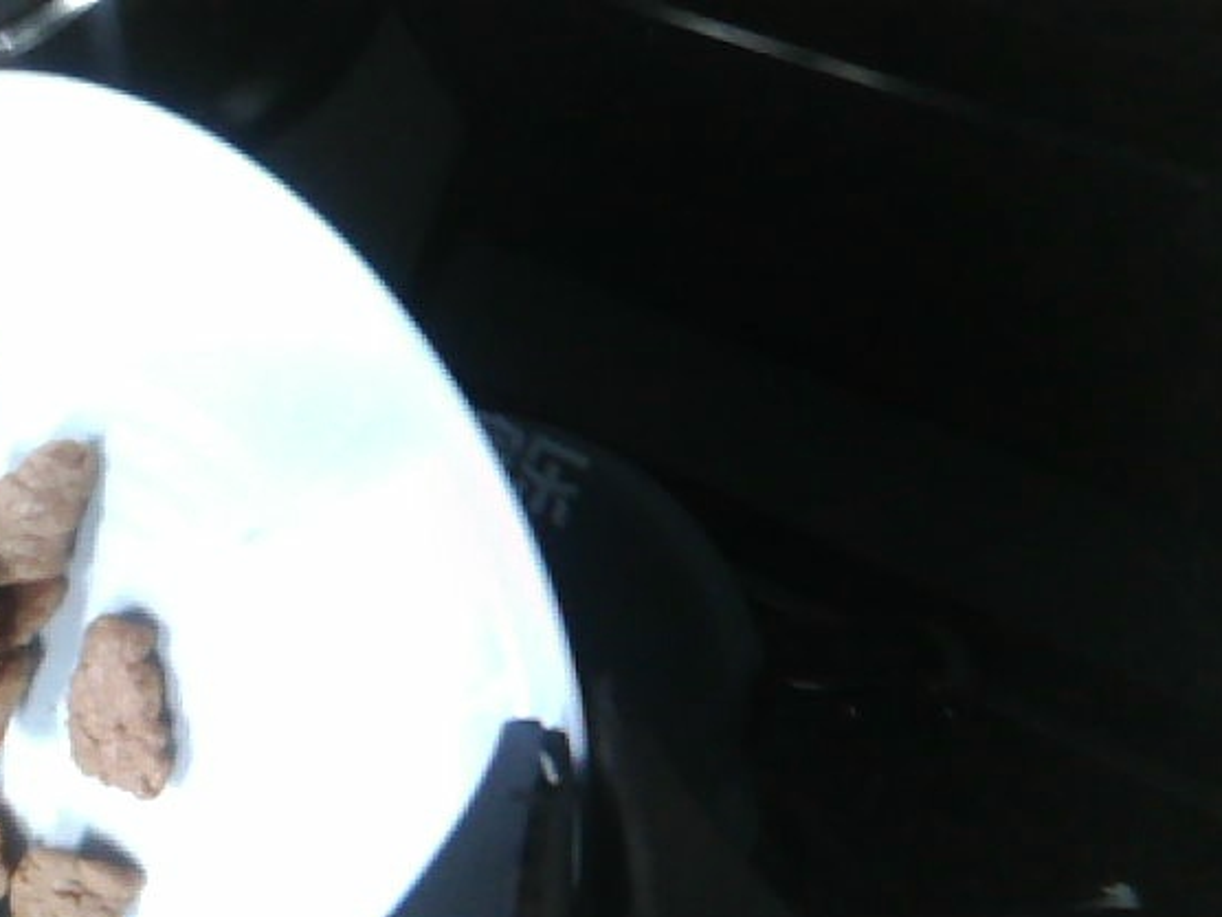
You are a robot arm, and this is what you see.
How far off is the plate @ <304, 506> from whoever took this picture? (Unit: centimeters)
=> 13.8 centimeters
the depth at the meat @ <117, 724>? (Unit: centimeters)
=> 15.0 centimeters
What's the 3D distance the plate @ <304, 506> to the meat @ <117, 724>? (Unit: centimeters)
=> 4.3 centimeters
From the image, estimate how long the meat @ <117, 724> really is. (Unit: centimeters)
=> 2.3 centimeters
